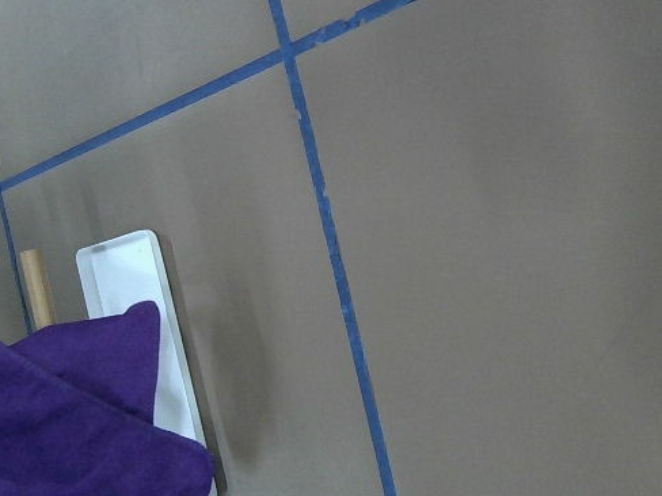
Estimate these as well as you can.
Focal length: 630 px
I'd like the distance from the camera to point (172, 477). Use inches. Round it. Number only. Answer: 19
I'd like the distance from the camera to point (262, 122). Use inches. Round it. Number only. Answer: 18
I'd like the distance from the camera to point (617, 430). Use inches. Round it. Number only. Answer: 14
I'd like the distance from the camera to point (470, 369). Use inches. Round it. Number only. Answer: 16
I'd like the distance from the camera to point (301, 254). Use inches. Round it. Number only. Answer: 18
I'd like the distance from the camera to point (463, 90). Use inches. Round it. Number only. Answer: 15
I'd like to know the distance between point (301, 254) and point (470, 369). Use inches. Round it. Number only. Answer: 6
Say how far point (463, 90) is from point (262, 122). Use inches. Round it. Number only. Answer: 6
